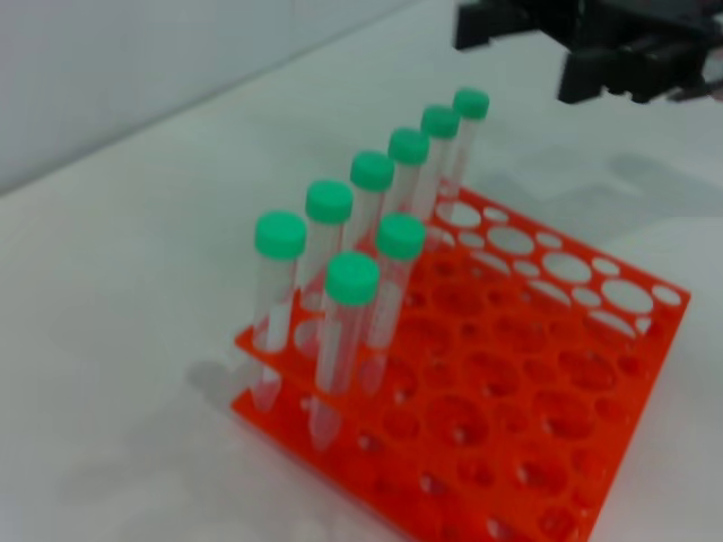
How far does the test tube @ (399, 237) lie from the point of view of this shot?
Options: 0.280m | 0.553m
0.280m
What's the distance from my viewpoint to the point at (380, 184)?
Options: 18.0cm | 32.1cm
32.1cm
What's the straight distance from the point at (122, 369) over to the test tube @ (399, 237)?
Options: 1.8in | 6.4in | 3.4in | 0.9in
6.4in
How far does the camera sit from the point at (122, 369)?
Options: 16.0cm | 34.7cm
34.7cm
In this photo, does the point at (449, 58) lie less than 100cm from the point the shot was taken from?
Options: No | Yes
Yes
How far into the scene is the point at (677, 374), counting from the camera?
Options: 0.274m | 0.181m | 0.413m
0.413m
